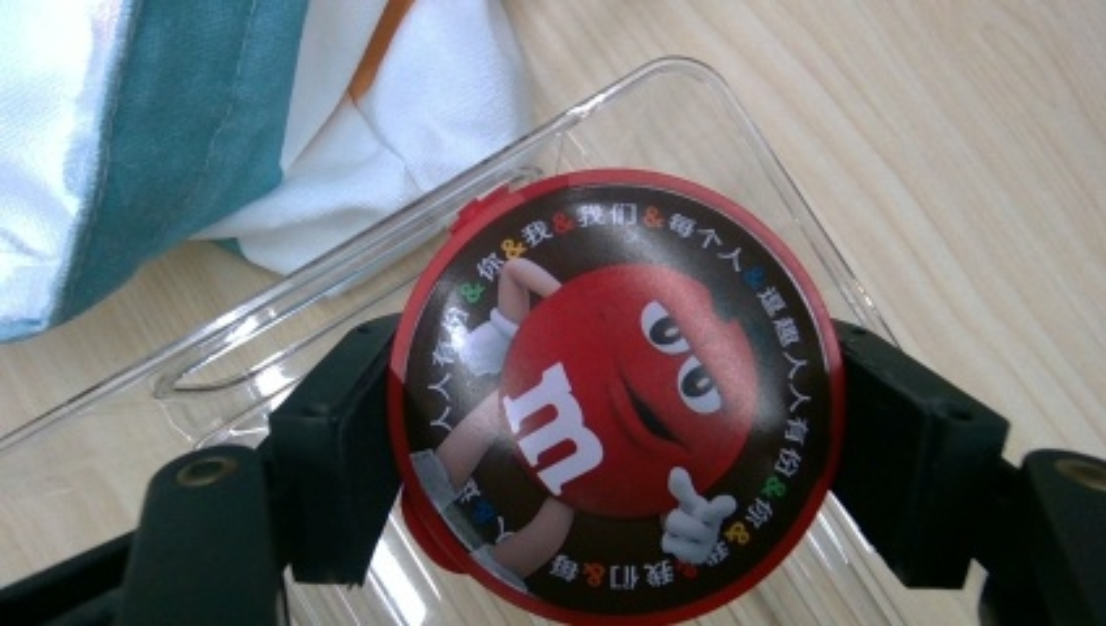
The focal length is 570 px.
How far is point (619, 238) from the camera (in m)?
0.073
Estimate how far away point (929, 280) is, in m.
0.186
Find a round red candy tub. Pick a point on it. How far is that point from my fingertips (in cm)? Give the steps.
Where the fingertips would meet: at (596, 345), depth ≈ 11.2 cm
Round red candy tub: at (619, 392), depth ≈ 7.4 cm
Forward = object depth - fingertip depth = 7.4 - 11.2 = -3.8 cm
Right of the fingertips ≈ 0.0 cm
Down from the fingertips ≈ 0.4 cm
Straight-line distance = √(forward² + right² + down²) = √((-3.8)² + 0.0² + 0.4²) = 3.8 cm
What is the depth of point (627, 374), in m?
0.074
